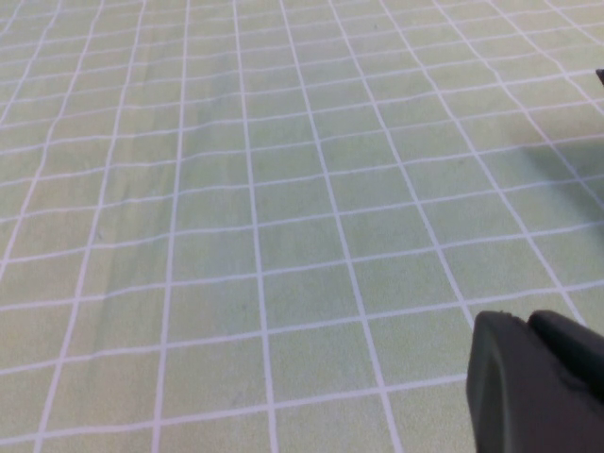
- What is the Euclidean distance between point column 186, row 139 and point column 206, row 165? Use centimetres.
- About 4.1 cm.
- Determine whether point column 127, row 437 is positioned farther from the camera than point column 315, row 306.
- no
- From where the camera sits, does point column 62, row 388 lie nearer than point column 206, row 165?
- yes
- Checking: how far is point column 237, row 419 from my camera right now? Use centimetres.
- I'd estimate 24.0 cm.
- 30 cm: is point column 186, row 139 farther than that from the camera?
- yes
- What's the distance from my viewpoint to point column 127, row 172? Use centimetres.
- Depth: 38.9 cm.
